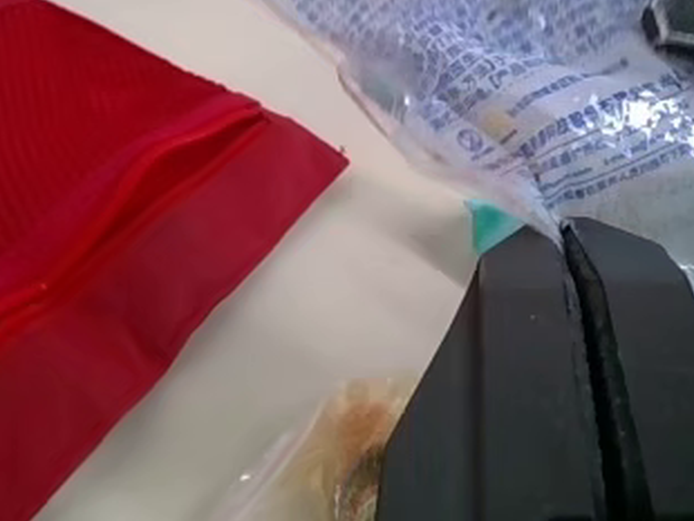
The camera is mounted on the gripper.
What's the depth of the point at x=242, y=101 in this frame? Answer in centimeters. about 33.8 centimeters
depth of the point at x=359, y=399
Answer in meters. about 0.243 meters
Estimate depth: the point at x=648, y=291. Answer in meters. about 0.075 meters
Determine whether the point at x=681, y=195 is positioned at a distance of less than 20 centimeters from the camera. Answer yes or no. yes
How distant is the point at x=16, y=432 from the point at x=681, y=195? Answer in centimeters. about 15.7 centimeters
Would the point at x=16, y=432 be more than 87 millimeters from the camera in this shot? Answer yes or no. yes
